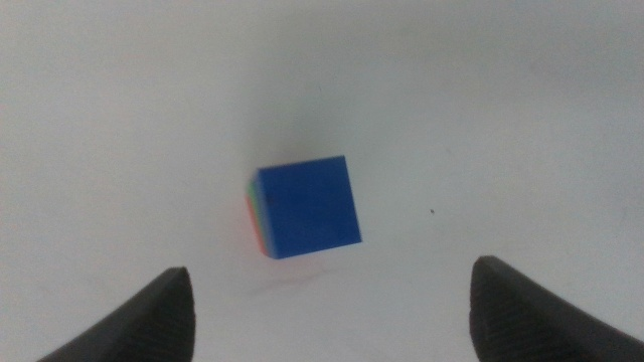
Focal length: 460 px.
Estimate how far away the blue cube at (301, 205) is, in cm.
25.8
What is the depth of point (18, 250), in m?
0.336
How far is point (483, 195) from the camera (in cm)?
42.8
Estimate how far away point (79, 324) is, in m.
0.340
